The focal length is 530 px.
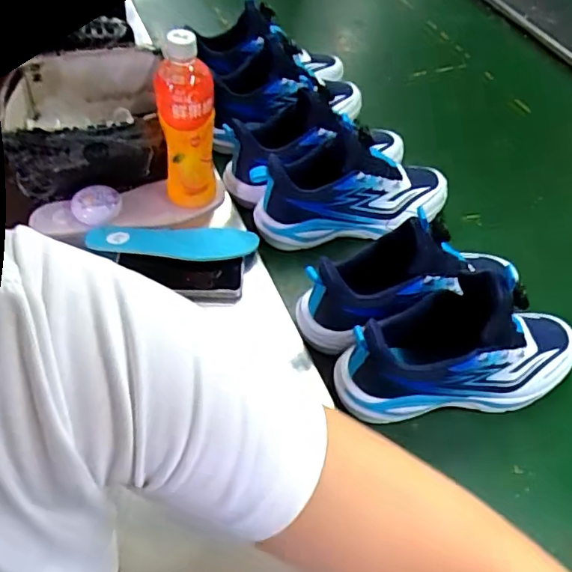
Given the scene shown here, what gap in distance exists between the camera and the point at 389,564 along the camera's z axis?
263mm

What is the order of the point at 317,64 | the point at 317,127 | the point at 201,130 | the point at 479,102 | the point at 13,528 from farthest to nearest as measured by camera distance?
the point at 479,102 > the point at 317,64 > the point at 317,127 > the point at 201,130 > the point at 13,528

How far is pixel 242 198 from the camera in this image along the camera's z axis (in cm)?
72.8

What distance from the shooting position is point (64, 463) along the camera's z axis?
0.206m

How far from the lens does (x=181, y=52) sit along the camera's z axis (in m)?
0.562

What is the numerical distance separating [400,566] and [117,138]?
53.8cm

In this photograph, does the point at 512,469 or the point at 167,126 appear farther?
the point at 167,126

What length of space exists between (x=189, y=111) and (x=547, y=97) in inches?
28.37

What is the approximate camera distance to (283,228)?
2.199ft

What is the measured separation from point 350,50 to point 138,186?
0.803 m

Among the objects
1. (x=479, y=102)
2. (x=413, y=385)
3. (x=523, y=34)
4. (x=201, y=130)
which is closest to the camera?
(x=413, y=385)

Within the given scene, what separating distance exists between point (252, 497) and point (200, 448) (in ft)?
0.115

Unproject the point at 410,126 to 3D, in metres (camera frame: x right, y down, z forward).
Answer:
(0.307, -0.393, 1.295)

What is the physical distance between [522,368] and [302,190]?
0.321 meters

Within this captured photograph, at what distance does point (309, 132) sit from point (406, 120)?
68.6cm

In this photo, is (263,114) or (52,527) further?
(263,114)

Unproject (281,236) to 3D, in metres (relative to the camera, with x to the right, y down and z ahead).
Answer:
(-0.006, -0.064, 0.679)

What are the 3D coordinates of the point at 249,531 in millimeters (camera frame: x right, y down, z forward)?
(-17, 115, 246)

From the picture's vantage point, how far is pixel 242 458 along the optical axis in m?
0.232

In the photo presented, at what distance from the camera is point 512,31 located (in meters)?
1.232

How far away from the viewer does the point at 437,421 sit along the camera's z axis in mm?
571

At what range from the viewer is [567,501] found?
1.746 ft

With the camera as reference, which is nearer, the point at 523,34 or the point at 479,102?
the point at 479,102
